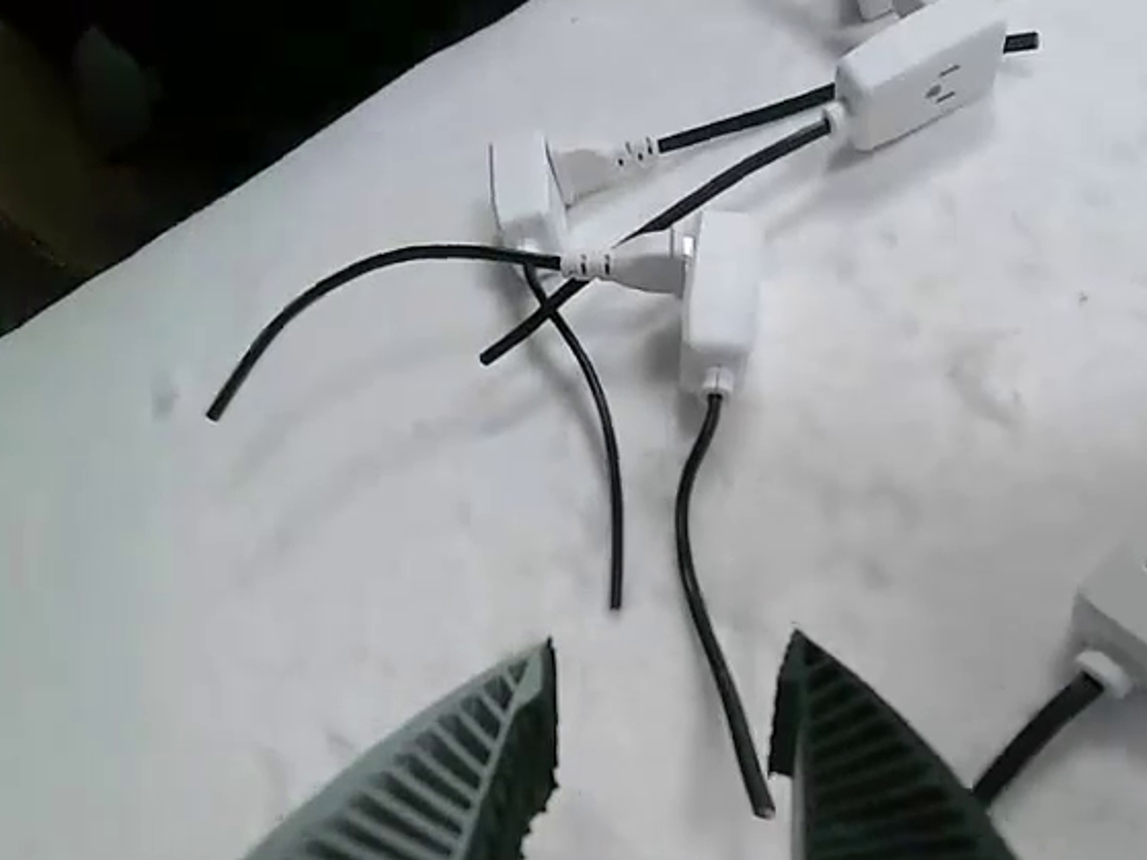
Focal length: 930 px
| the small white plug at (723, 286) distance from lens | 9 inches |
